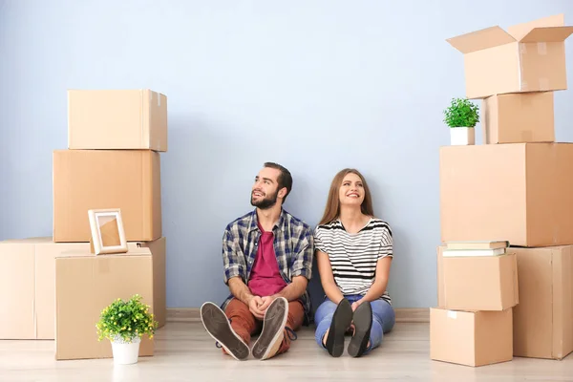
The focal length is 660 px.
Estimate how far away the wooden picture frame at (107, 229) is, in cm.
274.0
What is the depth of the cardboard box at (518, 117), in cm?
274.2
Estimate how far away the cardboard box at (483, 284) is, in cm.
253.5
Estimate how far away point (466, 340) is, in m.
2.557
